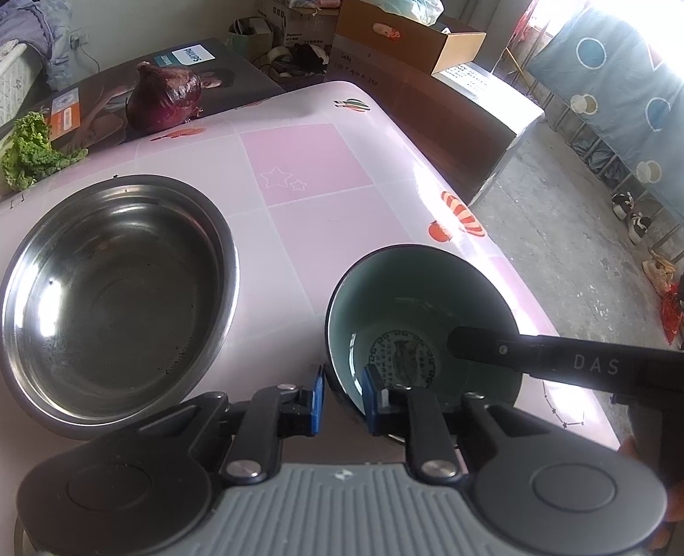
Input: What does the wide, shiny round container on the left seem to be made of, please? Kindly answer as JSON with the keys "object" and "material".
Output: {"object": "wide round container on the left", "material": "metal, probably stainless steel"}
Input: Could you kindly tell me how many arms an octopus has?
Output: An octopus has eight arms.
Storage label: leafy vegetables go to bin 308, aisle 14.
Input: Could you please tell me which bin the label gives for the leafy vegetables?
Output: Bin 308.
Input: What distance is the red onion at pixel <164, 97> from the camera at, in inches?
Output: About 12.1 in.
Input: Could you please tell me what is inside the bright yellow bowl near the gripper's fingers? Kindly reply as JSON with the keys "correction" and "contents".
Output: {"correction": "The bowl near the gripper's fingers is dark greyish green, not bright yellow.", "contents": "It looks empty, with a printed mark on the bottom."}
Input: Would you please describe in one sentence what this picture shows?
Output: A gripper reaches towards a dark green bowl on a pink and white patterned table, with a shiny metal bowl, a red onion and some leafy greens nearby and cardboard boxes behind.
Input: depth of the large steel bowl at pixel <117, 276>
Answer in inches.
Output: Roughly 7.5 in.
